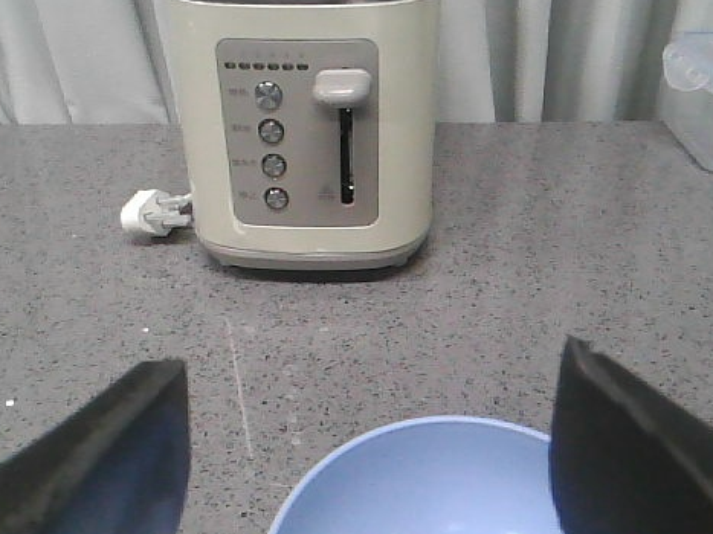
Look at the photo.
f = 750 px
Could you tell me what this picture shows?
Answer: A cream toaster with a white plug beside it stands on a speckled grey surface, with a pale blue bowl in front and dark gripper fingers at the bottom edge.
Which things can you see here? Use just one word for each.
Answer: Toaster, plug, bowl, gripper
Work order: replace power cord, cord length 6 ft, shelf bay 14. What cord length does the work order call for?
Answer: The work order calls for a cord length of 6 ft.
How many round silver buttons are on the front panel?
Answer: Four buttons
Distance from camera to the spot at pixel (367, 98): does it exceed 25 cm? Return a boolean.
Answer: true
